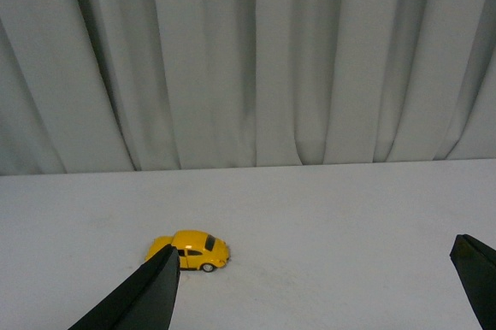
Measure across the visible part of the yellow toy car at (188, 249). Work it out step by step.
Physical size ≈ 4.6 cm
Edge pixels: (186, 269), (190, 230)
Size in pixels = √((190 − 186)² + (269 − 230)²) = 39 px
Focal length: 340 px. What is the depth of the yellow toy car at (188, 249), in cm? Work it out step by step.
Depth = focal length × physical size / size in pixels = 340 × 4.6 / 39 = 40.1 cm
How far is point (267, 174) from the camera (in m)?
0.62
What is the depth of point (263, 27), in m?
0.47
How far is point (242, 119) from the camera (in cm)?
56.9
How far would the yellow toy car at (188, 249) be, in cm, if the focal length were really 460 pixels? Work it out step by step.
Depth = focal length × physical size / size in pixels = 460 × 4.6 / 39 = 54.3 cm
